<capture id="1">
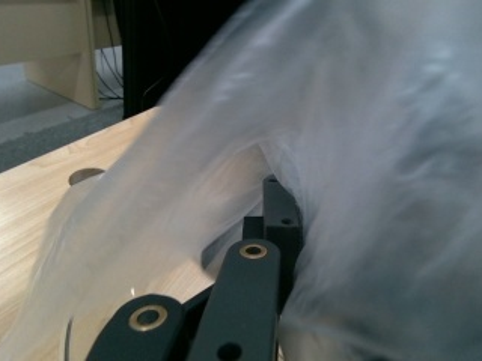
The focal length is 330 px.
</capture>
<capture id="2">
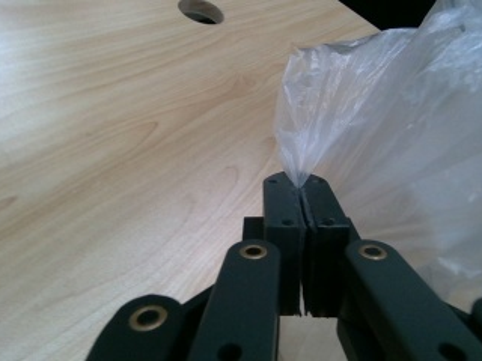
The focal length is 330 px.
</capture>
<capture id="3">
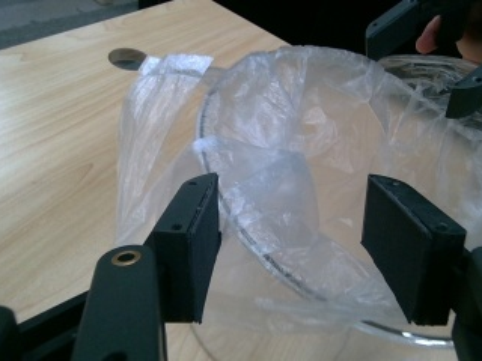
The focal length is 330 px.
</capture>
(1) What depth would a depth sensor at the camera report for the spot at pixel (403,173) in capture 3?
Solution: 19.1 cm.
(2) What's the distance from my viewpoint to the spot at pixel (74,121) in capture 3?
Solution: 32.9 cm.
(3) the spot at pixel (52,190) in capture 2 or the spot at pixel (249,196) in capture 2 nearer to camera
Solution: The spot at pixel (52,190) in capture 2.
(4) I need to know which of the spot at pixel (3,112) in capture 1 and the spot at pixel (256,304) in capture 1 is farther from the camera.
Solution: The spot at pixel (3,112) in capture 1.
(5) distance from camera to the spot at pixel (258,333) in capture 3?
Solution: 23.8 cm.
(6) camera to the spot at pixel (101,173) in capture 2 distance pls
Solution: 20.4 cm.
